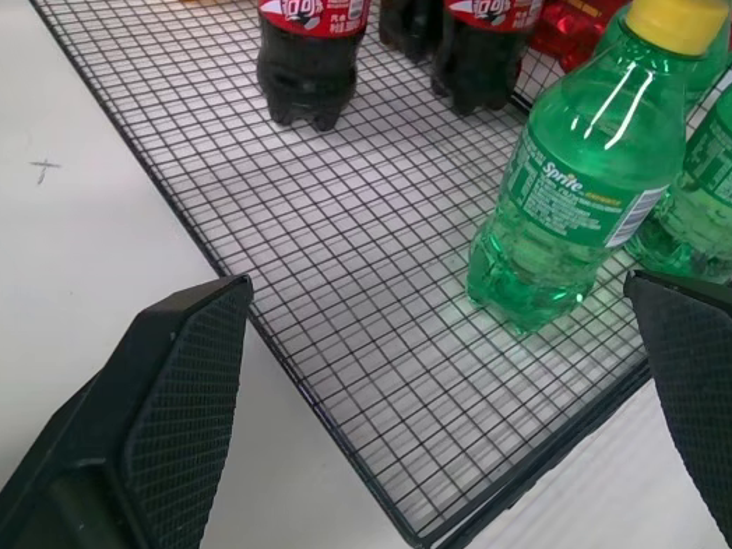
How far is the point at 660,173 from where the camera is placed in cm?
21.0

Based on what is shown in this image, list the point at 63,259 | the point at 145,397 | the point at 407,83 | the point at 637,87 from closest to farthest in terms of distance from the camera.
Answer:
the point at 145,397, the point at 637,87, the point at 63,259, the point at 407,83

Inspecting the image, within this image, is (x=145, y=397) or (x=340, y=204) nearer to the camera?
(x=145, y=397)

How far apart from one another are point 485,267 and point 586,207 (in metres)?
0.068

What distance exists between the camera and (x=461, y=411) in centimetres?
25.8

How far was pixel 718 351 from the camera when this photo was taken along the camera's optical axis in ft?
0.246

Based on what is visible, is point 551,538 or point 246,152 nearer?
point 551,538

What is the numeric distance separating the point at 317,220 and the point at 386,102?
132 millimetres

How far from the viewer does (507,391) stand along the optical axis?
0.268 metres

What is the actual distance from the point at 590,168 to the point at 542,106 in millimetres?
31

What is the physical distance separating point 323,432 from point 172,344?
6.97 inches

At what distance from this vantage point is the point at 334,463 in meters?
0.232

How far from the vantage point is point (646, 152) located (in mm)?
203

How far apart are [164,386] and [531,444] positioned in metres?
0.221

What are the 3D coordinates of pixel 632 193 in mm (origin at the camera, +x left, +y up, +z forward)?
(-105, 32, 211)

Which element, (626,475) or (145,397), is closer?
(145,397)

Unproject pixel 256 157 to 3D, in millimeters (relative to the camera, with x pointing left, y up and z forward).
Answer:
(67, 73, 339)

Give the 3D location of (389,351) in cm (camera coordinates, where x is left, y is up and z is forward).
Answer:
(-1.2, -3.7, 27.1)

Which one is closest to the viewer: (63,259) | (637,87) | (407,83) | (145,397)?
(145,397)

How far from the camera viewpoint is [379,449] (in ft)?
0.786

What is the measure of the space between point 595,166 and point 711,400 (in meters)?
0.147

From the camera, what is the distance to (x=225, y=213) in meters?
0.305

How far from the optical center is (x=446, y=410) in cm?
25.7
